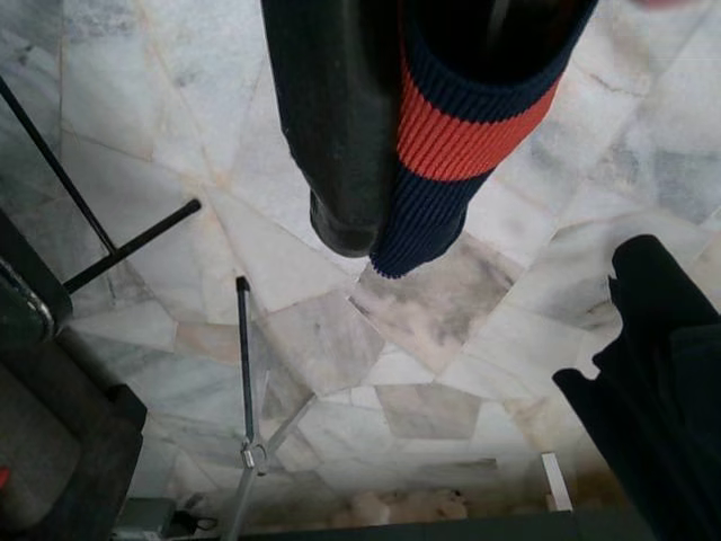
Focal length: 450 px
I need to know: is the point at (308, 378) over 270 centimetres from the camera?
No

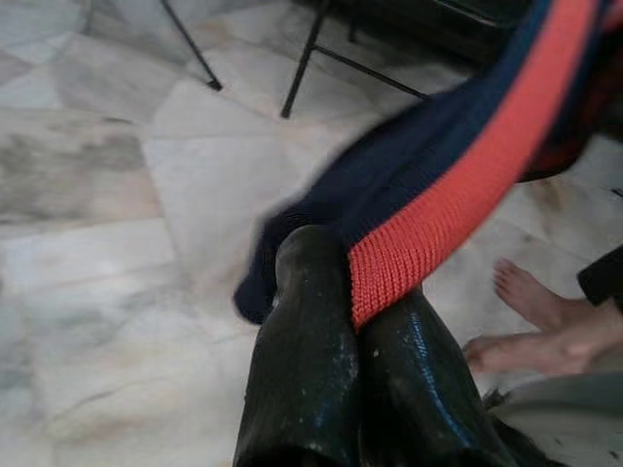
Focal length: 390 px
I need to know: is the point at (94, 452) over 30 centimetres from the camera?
Yes

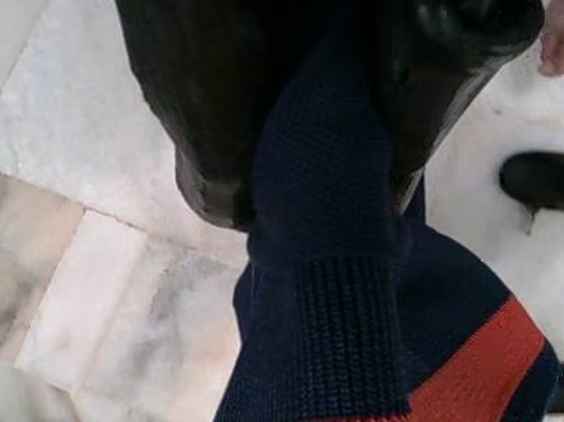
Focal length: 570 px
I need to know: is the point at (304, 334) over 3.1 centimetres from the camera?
Yes

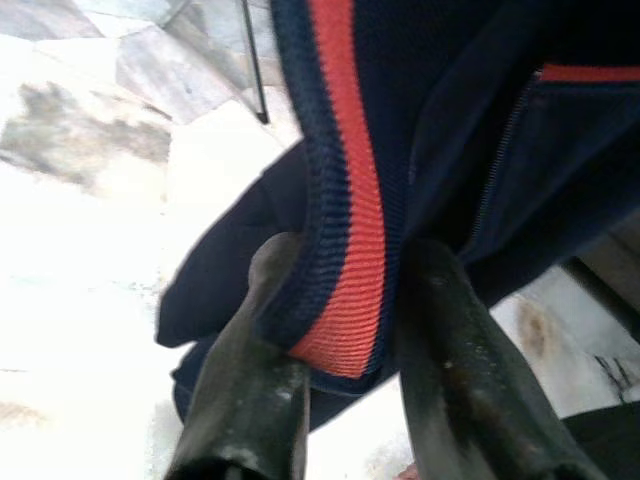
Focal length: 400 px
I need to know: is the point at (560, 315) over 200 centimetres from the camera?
No

